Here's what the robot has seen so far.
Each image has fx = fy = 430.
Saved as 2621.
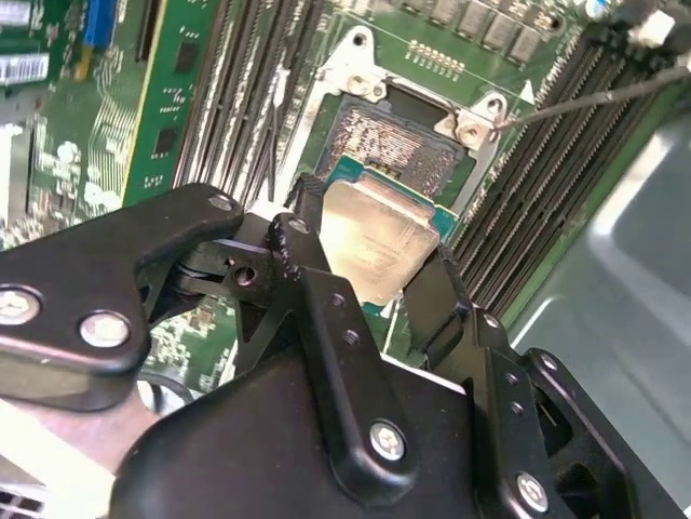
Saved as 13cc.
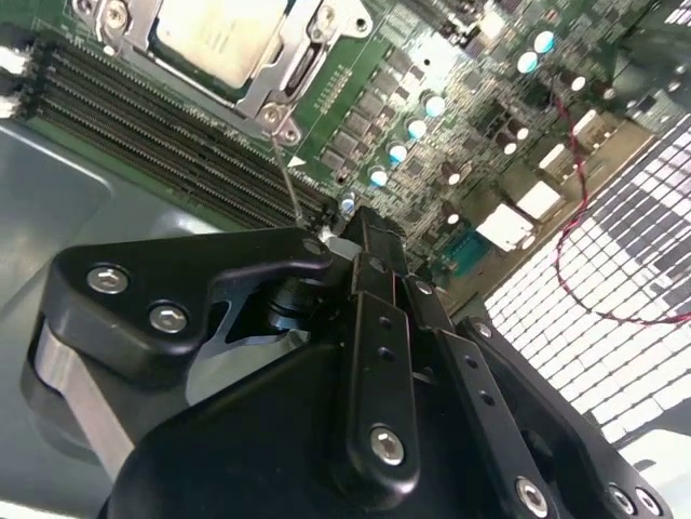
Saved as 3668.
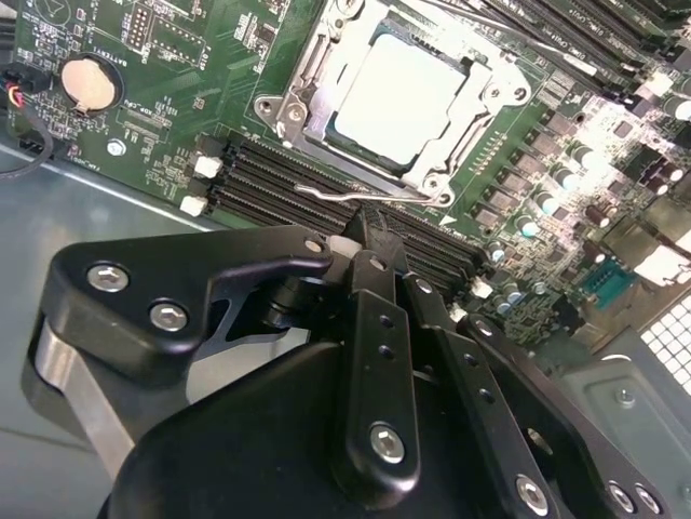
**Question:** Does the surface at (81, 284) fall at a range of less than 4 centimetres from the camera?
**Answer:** No.

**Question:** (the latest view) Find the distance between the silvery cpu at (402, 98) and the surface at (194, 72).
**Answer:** ~8.5 centimetres.

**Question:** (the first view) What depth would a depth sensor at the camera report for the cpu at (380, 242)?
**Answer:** ~14.4 centimetres.

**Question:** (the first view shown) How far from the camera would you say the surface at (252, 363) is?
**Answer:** ~9.5 centimetres.

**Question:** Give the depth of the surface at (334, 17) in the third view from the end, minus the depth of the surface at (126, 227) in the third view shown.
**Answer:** -3.4 centimetres.

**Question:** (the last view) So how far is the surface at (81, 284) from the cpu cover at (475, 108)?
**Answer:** ~16.6 centimetres.

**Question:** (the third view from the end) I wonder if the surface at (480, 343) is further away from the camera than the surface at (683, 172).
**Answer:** No.

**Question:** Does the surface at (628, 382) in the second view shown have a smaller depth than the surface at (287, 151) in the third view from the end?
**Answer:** Yes.

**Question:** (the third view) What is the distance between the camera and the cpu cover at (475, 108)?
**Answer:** ~18.3 centimetres.

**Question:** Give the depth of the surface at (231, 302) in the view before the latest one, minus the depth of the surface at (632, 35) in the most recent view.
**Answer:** -7.5 centimetres.

